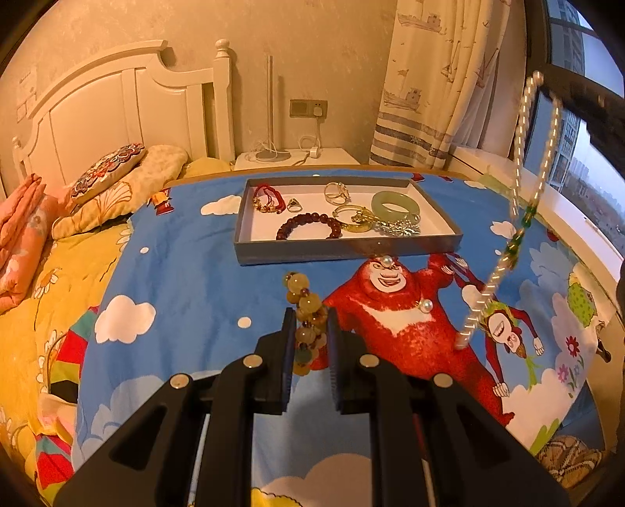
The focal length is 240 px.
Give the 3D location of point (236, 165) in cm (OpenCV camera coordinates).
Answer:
(-31.8, -38.8, 93.6)

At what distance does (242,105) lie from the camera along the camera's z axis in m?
0.893

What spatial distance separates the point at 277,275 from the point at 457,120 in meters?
0.692

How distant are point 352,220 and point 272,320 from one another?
0.625 feet

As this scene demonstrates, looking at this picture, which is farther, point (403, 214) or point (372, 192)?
point (372, 192)

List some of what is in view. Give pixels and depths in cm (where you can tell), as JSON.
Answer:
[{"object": "pearl necklace", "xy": [540, 179]}, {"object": "dark red bead bracelet", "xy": [309, 225]}, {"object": "yellow-green bead bracelet", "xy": [306, 307]}, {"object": "blue cartoon blanket", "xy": [187, 289], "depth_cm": 23.0}, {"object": "green jade bangle", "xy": [395, 205]}, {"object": "white headboard", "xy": [117, 113]}]

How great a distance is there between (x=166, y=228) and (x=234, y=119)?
0.865m

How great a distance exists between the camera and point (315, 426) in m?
0.142

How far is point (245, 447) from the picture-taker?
44 millimetres

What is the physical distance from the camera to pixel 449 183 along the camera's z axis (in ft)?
1.615

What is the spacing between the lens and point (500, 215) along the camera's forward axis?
40.2cm

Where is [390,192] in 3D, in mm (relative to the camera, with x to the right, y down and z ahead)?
(130, -106, 374)

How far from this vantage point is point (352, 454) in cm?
12.5

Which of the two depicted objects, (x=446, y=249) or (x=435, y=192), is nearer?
(x=446, y=249)

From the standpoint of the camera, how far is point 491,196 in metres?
0.474

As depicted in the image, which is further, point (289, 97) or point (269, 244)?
point (289, 97)

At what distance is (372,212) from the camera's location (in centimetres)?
34.6

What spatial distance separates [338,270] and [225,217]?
184mm
